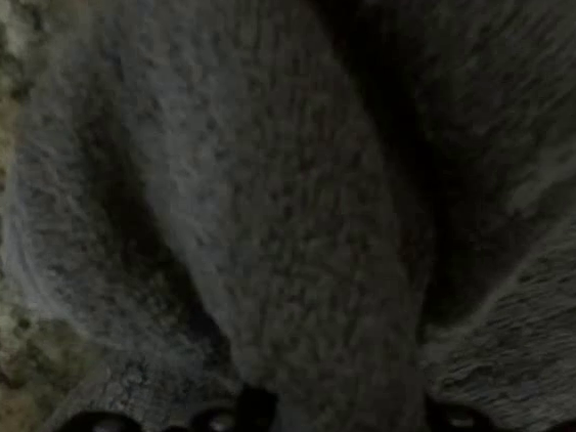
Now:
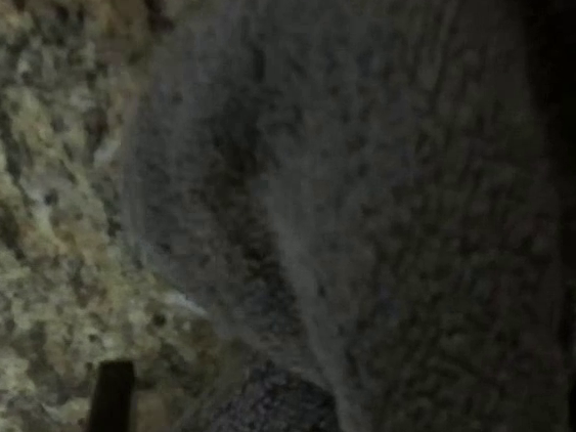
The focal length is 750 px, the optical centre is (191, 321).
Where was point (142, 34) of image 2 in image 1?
out of view
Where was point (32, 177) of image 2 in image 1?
out of view
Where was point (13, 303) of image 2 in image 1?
out of view
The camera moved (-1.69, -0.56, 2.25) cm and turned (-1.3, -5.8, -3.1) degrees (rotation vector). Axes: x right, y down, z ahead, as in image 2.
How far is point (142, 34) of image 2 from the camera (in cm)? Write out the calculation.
Match in image 1: out of view, so can't triangulate
Estimated depth: about 16.6 cm
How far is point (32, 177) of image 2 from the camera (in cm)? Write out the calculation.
Match in image 1: out of view, so can't triangulate
Estimated depth: about 17.8 cm
